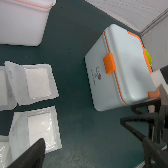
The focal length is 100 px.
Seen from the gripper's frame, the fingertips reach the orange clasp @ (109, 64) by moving 4 cm to the right, 2 cm up and 20 cm forward.
